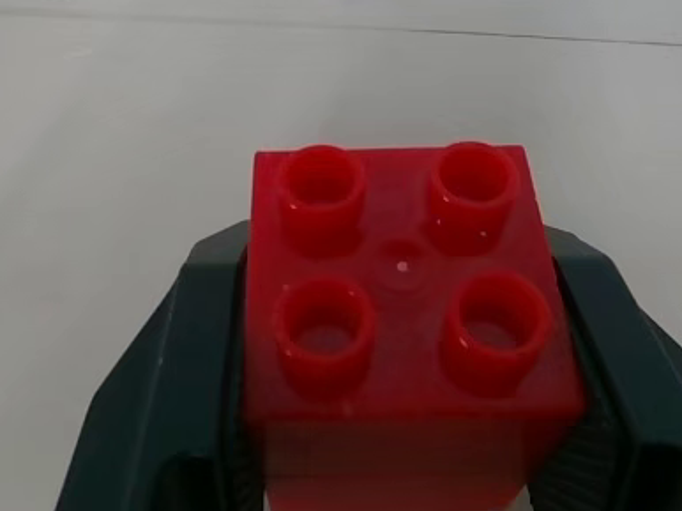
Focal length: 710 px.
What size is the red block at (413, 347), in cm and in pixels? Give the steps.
Real size ~ 4.1 cm
Endpoints: (411, 150), (415, 510)
Size in the image = sqrt((415 - 411)**2 + (510 - 150)**2) = 360 px
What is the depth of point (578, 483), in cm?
6.5
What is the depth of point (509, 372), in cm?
6.1
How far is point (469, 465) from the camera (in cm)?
7.1
